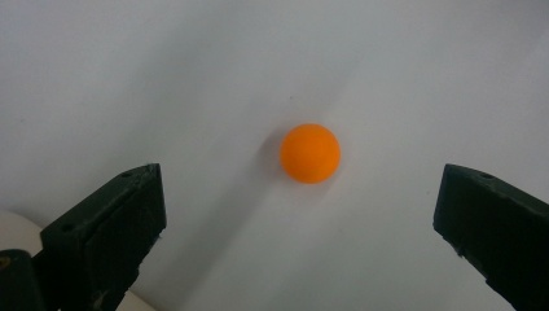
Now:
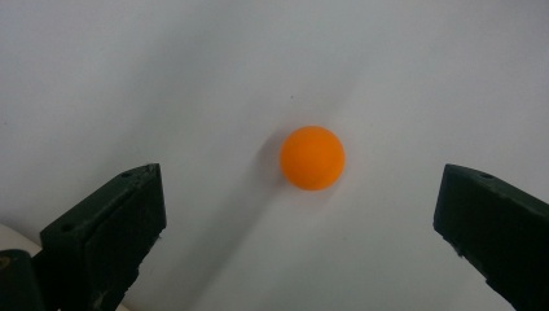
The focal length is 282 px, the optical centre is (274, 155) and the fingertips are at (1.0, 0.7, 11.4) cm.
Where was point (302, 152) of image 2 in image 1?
[300, 147]
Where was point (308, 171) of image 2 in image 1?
[306, 166]
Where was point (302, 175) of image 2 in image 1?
[300, 170]
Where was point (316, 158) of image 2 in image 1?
[313, 153]
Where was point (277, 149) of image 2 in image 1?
[277, 146]
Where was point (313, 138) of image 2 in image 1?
[311, 134]
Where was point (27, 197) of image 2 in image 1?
[36, 190]
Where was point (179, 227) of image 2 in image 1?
[177, 222]
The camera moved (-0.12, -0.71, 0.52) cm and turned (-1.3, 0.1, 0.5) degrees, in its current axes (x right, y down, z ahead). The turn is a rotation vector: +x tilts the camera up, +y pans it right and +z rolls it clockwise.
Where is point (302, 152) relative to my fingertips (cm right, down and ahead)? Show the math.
Match in image 1: (300, 147)
Lens distortion: small
With the camera's turn undone = (300, 147) rotated by (1.3, -0.1, -0.5) degrees = (299, 140)
Shift in y = 140 - 152 = -12 px
Pixels from centre = 140 - 155 = -15 px
Depth = (focal length × move down - pixels from centre × move ahead) / shift = (282 × (-0.71) - (-15) × 0.52) / (-12) = (-200.22 - (-7.8)) / (-12) = -192.42 / (-12) = 16.0 cm
Right of the camera = (x - centre x) × depth / focal length = (302 - 274) × 16.0 / 282 = 1.6 cm
Down from the camera = (y - centre y) × depth / focal length = (152 - 155) × 16.0 / 282 = -0.2 cm
Offset = (right, down, depth) - fingertips = (1.6, -0.2, 16.0) - (1.0, 0.7, 11.4) = (0.6, -0.9, 4.6) cm
Between the fingers? no
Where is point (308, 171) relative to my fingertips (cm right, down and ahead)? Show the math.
Match in image 1: (306, 166)
Lens distortion: small
With the camera's turn undone = (306, 166) rotated by (1.3, -0.1, -0.5) degrees = (306, 159)
Shift in y = 159 - 171 = -12 px
Pixels from centre = 159 - 155 = 4 px
Depth = (focal length × move down - pixels from centre × move ahead) / shift = (282 × (-0.71) - 4 × 0.52) / (-12) = (-200.22 - 2.08) / (-12) = -202.3 / (-12) = 16.9 cm
Right of the camera = (x - centre x) × depth / focal length = (308 - 274) × 16.9 / 282 = 2.0 cm
Down from the camera = (y - centre y) × depth / focal length = (171 - 155) × 16.9 / 282 = 1.0 cm
Offset = (right, down, depth) - fingertips = (2.0, 1.0, 16.9) - (1.0, 0.7, 11.4) = (1.0, 0.3, 5.5) cm
Between the fingers? no
